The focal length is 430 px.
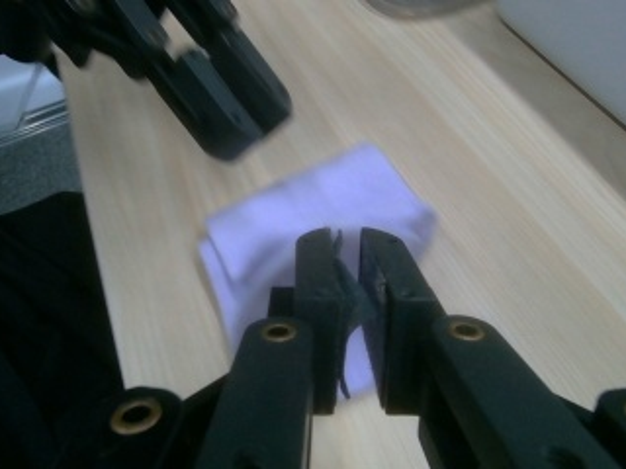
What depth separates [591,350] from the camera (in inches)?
6.48

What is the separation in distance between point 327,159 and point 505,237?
0.305 ft

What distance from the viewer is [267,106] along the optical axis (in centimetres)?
15.8

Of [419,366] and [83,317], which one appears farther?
[83,317]

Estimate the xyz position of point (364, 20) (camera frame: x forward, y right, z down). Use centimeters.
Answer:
(27.8, 3.4, -14.1)

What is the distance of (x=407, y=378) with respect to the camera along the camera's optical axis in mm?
71

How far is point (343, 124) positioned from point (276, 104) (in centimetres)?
8.2

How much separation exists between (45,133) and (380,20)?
102.7 cm

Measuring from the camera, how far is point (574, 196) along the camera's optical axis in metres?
0.201

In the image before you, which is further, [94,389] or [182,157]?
[94,389]

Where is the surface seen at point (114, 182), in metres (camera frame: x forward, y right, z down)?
(0.218, -0.103, -0.027)

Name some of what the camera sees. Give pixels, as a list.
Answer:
- cloth [323,223]

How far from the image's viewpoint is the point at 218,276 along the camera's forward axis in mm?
183

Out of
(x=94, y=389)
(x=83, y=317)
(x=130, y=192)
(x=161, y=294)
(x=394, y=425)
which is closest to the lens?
(x=394, y=425)

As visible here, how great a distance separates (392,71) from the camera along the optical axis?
251 millimetres

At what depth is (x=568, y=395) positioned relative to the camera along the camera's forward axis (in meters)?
0.157

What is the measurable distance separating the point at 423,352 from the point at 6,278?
1.076 feet

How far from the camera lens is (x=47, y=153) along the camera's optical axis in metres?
0.993
